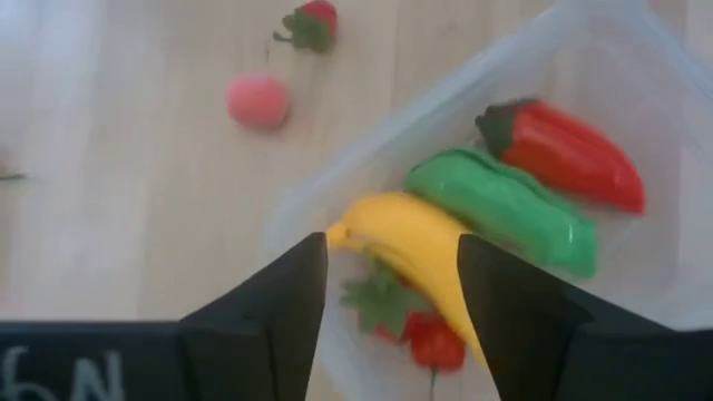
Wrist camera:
Q1. Find a strawberry. Give the pixel, then the depth in m. Don't guess: give "NOT_FOUND" if it isn't shown.
A1. [382, 299], 0.16 meters

Q2. Locate a red pepper with one point. Don't guess: give "NOT_FOUND" if it isn't shown.
A2. [568, 162]

Q3. At which pixel can you see a banana, and how far away, in m? Don't guess: give "NOT_FOUND" if it isn't shown.
A3. [412, 251], 0.16 meters

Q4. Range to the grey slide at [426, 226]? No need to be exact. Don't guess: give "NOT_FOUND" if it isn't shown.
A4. NOT_FOUND

